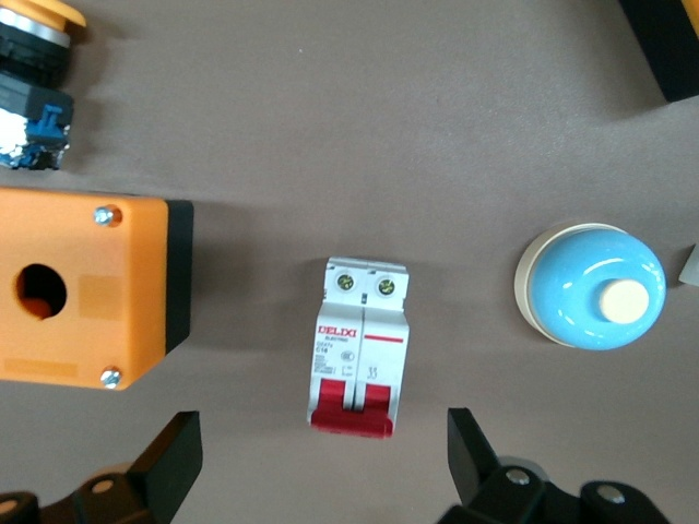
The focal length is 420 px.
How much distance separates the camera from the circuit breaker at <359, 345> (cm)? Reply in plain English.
Looks like 16.2 centimeters.
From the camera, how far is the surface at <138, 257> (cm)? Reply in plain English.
Roughly 16.8 centimeters.
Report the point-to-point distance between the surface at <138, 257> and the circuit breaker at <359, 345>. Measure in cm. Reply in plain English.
Looks like 9.5 centimeters.
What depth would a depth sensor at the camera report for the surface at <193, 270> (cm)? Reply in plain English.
Close to 22.5 centimeters.
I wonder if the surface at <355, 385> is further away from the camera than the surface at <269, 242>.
No.
